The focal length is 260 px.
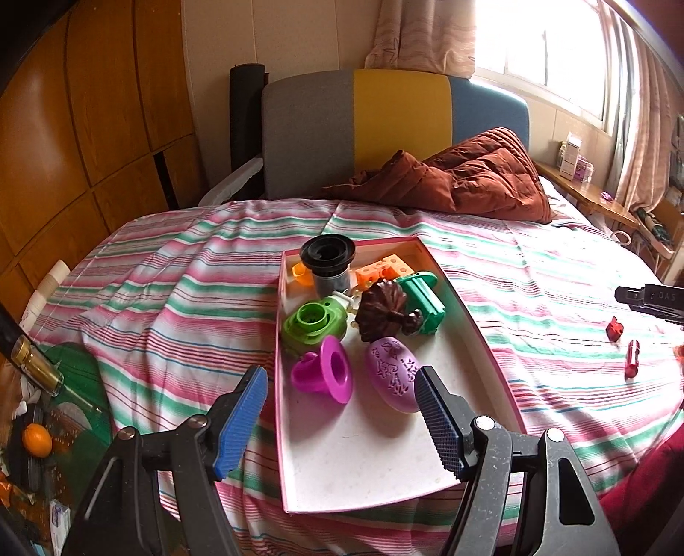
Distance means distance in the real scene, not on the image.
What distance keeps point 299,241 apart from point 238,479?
33.5 cm

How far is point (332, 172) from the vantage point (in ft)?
3.113

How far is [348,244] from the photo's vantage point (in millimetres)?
270

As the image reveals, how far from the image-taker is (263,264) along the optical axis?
1.220 ft

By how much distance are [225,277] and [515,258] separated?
1.519 ft

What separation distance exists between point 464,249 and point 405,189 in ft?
0.516

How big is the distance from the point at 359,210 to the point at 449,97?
0.744 metres

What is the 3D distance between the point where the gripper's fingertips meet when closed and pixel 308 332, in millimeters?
101

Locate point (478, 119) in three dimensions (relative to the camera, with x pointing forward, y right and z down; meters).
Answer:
(0.733, 0.532, -0.691)

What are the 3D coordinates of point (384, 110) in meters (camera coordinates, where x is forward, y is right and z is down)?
(0.781, 0.166, -0.695)

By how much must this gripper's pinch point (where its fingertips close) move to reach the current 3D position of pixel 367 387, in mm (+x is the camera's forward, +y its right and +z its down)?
(93, 25, 44)

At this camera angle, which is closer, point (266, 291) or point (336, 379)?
point (336, 379)

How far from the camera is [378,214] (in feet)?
1.505

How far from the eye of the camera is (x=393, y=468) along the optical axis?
6.69 inches

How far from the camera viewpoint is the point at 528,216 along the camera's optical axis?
0.456m

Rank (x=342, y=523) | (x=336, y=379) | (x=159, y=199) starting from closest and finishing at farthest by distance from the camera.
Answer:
(x=342, y=523), (x=336, y=379), (x=159, y=199)

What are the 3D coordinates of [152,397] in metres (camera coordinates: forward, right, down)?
(0.211, -0.198, 0.105)

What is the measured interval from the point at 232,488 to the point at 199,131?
5.137 feet

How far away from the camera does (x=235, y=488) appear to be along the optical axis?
16.0 centimetres

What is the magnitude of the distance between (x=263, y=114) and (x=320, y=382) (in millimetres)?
1079

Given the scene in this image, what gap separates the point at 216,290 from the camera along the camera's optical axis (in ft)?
1.115

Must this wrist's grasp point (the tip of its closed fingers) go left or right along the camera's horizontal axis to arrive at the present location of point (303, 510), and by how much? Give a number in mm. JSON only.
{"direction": "left", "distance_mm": 23}

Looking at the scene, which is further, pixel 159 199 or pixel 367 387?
pixel 159 199

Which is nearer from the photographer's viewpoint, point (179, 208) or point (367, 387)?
point (367, 387)

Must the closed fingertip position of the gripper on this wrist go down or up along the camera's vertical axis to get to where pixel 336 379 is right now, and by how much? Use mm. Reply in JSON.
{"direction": "down", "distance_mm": 33}

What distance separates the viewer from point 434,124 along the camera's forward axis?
77.6 centimetres

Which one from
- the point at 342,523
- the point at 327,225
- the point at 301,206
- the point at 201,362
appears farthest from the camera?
the point at 301,206
